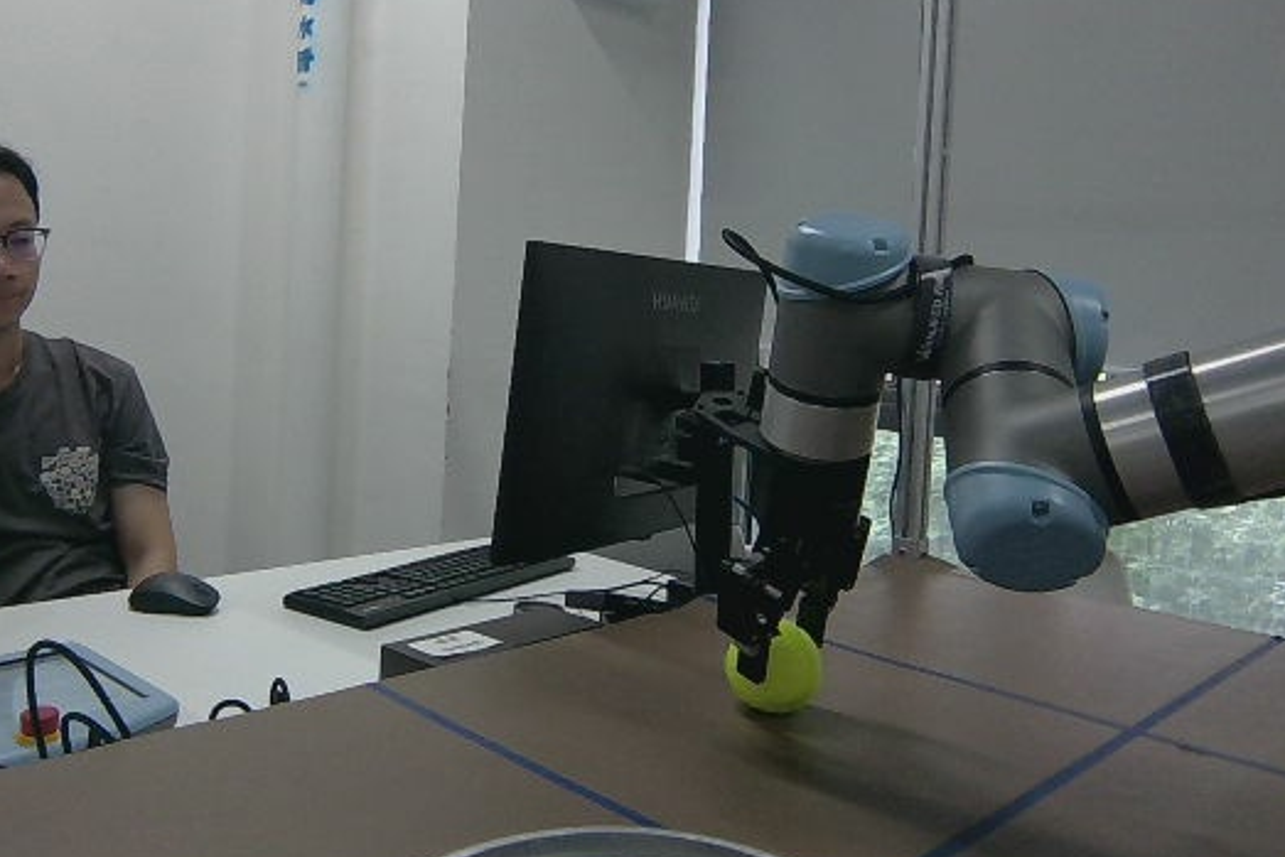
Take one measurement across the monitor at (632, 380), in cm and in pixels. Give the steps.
True span: about 31.7 cm
Endpoints: (614, 544), (647, 257)
Apparent span = sqrt((647 - 614)^2 + (544 - 257)^2) = 289 px
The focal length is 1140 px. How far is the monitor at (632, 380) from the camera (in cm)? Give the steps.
Distance = focal length * true span / apparent span = 1140 * 31.7 / 289 = 125.0 cm
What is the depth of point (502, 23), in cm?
256.0
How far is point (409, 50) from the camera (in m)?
2.60
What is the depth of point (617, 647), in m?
0.97
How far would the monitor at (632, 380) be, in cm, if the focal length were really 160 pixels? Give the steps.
Distance = focal length * true span / apparent span = 160 * 31.7 / 289 = 17.6 cm
